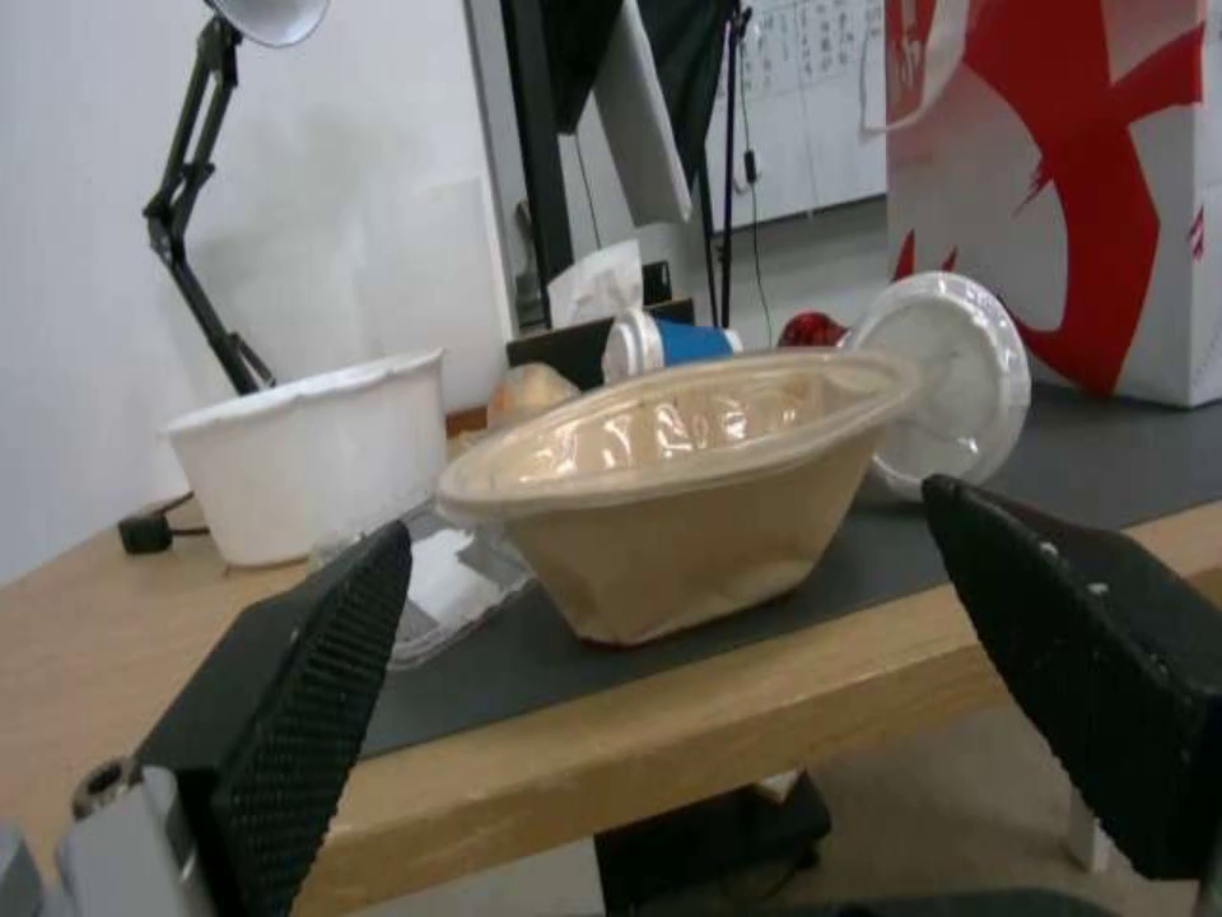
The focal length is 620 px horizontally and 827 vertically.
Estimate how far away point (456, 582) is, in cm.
33.1
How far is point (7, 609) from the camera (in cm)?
49.7
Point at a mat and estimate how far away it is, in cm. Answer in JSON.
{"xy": [535, 648], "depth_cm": 26.8}
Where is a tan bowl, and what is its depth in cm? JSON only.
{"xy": [675, 511], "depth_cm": 21.3}
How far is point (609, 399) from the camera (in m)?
0.322
